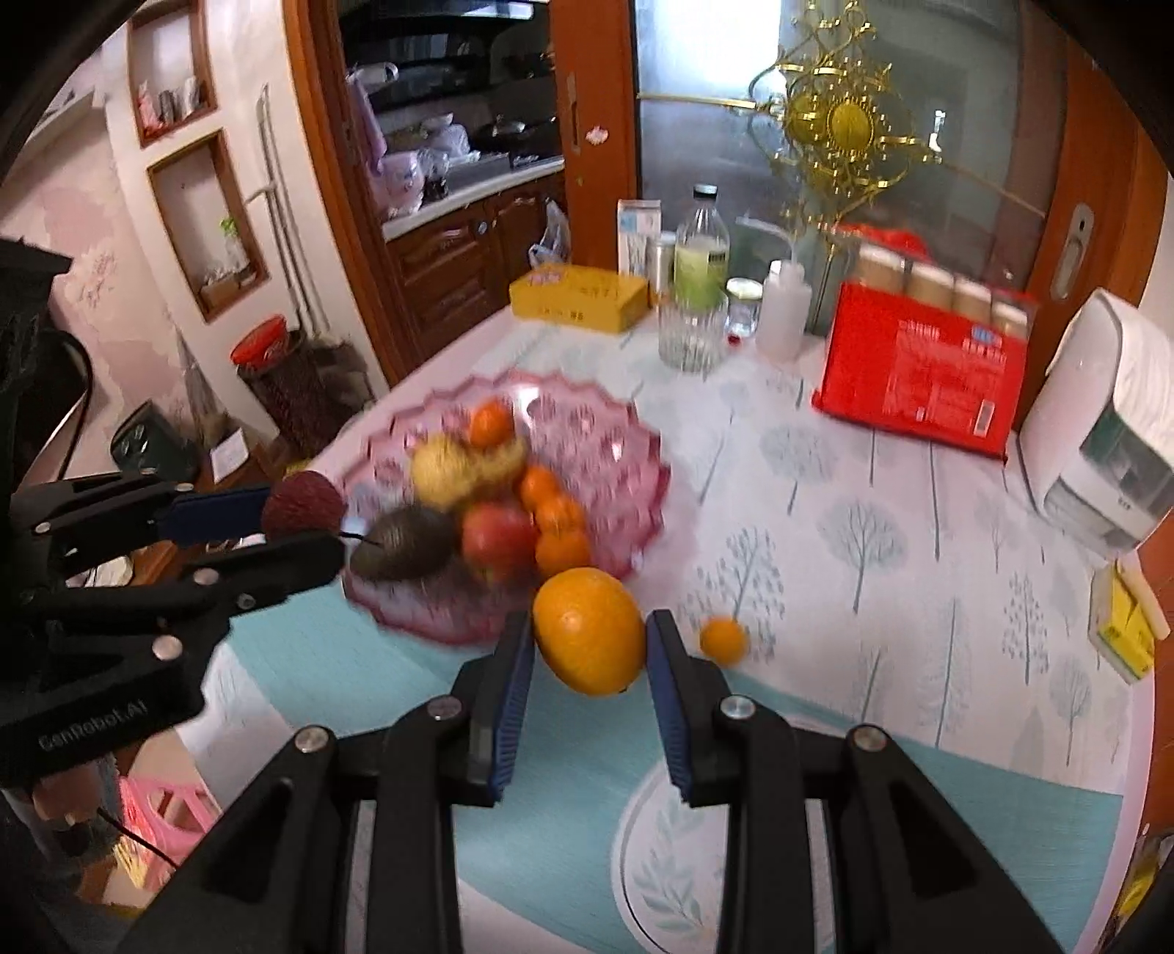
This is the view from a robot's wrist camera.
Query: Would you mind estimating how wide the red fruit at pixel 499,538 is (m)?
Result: 0.05 m
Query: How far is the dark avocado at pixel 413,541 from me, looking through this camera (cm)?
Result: 29 cm
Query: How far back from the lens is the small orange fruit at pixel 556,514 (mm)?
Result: 344 mm
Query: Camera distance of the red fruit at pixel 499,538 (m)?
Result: 0.31 m
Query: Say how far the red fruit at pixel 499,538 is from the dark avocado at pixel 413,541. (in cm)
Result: 6 cm
